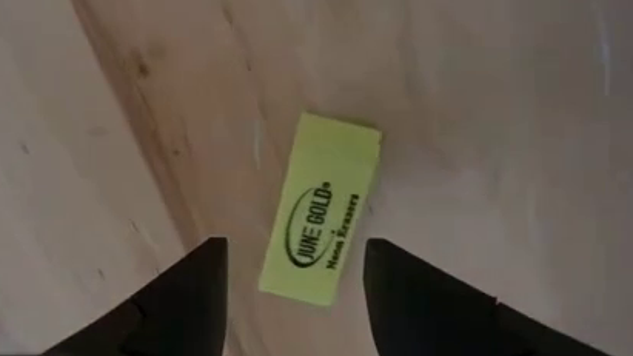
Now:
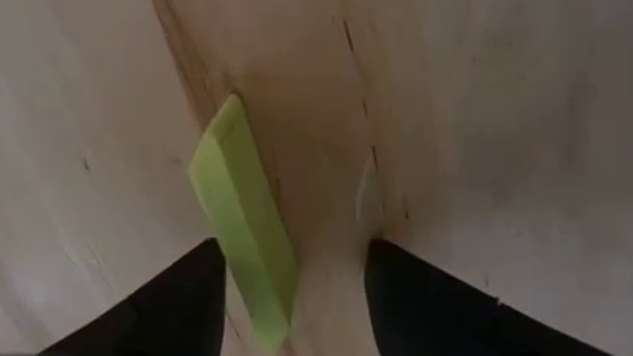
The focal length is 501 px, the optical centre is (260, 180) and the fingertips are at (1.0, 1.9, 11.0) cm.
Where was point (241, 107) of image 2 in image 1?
[149, 78]
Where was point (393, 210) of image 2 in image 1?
[284, 157]
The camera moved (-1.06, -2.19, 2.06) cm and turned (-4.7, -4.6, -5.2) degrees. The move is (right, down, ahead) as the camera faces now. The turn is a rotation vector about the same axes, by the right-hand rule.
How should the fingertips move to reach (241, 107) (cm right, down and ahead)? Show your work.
Same point in image 1: (149, 78)
Lens distortion: small
With the camera's turn undone = (149, 78) rotated by (4.7, 4.6, 5.2) degrees = (200, 28)
Disparity in y = 28 - 107 = -79 px
Pixels from centre = 28 - 180 = -152 px
Depth = (focal length * move down - pixels from centre * move ahead) / disparity = (501 * (-2.19) - (-152) * 2.06) / (-79) = (-1097.19 - (-313.12)) / (-79) = -784.07 / (-79) = 9.9 cm
Right of the camera = (x - centre x) * depth / focal length = (241 - 260) * 9.9 / 501 = -0.4 cm
Down from the camera = (y - centre y) * depth / focal length = (107 - 180) * 9.9 / 501 = -1.4 cm
From the fingertips = (right, down, depth) - fingertips = (-0.4, -1.4, 9.9) - (1.0, 1.9, 11.0) = (-1.4, -3.3, -1.1) cm
Between the fingers? no
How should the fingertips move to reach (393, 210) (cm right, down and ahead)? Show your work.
Same point in image 1: (284, 157)
Lens distortion: small
With the camera's turn undone = (284, 157) rotated by (4.7, 4.6, 5.2) degrees = (329, 119)
Disparity in y = 119 - 210 = -91 px
Pixels from centre = 119 - 180 = -61 px
Depth = (focal length * move down - pixels from centre * move ahead) / disparity = (501 * (-2.19) - (-61) * 2.06) / (-91) = (-1097.19 - (-125.66)) / (-91) = -971.53 / (-91) = 10.7 cm
Right of the camera = (x - centre x) * depth / focal length = (393 - 260) * 10.7 / 501 = 2.8 cm
Down from the camera = (y - centre y) * depth / focal length = (210 - 180) * 10.7 / 501 = 0.6 cm
From the fingertips = (right, down, depth) - fingertips = (2.8, 0.6, 10.7) - (1.0, 1.9, 11.0) = (1.8, -1.3, -0.3) cm
Between the fingers? maybe
